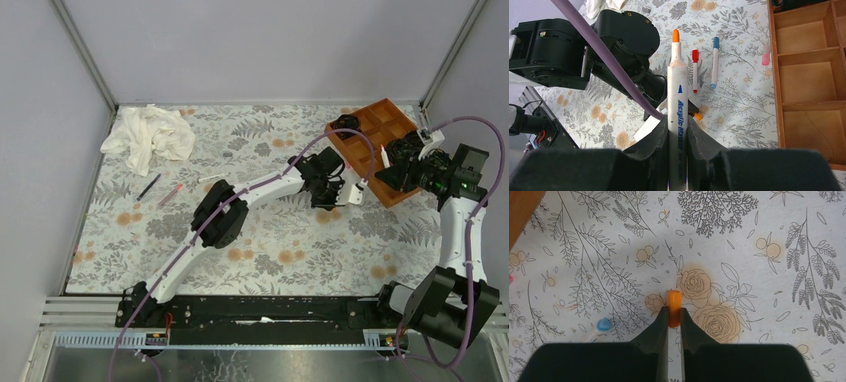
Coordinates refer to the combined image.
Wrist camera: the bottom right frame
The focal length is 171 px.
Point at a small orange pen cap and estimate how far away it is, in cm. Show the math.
Location: (674, 302)
Edge pixels: (674, 290), (674, 327)
Size in pixels = 327 − 290 = 37 px
Physical size ≈ 3.2 cm
Depth = focal length × physical size ÷ size in pixels = 171 × 3.2 ÷ 37 = 14.8 cm
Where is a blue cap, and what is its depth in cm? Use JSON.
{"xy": [603, 324], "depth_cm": 15.9}
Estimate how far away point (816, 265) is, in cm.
13.1
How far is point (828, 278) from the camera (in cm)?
13.2
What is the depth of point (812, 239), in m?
0.128
